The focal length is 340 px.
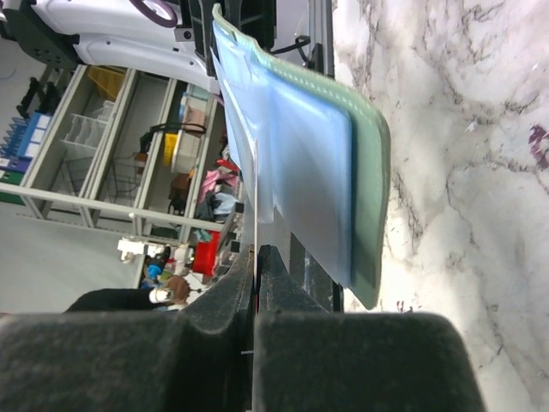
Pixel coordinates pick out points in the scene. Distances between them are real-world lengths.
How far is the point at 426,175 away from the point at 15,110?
289.4cm

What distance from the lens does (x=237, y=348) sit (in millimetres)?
55

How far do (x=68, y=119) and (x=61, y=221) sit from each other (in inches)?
27.51

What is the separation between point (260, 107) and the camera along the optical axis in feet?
0.468

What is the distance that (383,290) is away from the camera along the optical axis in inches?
10.67

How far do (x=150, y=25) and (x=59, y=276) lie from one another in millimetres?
2356

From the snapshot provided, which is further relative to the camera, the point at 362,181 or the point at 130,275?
the point at 130,275

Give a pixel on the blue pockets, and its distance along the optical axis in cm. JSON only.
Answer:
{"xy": [300, 154], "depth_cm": 13.2}

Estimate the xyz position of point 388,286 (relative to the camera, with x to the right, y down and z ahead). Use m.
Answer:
(0.088, 0.062, 0.266)

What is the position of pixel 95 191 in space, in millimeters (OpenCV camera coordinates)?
(-1141, -105, 2098)

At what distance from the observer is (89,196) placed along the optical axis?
207.3 cm

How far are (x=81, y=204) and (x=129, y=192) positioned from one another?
0.409m

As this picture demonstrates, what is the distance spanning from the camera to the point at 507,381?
0.161 meters

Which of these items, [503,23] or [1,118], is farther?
[1,118]

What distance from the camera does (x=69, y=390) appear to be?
0.096 ft

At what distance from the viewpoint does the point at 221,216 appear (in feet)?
7.214

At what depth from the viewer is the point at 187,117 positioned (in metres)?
2.523

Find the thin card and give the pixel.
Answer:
(256,219)
